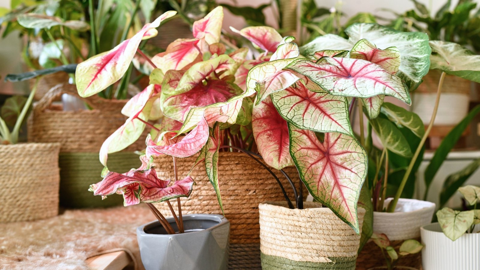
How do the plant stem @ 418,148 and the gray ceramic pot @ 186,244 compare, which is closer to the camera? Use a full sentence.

The nearer to the camera, of the plant stem @ 418,148 and the gray ceramic pot @ 186,244, is the gray ceramic pot.

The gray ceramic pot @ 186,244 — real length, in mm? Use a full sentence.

The longest measurement of the gray ceramic pot @ 186,244 is around 124 mm.

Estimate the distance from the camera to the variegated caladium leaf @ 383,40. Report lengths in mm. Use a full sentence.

The camera is separated from the variegated caladium leaf @ 383,40 by 857 mm.

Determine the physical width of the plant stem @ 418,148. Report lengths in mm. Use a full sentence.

The plant stem @ 418,148 is roughly 7 mm across.

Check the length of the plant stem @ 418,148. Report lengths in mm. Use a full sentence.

Tip to tip, the plant stem @ 418,148 measures about 270 mm.

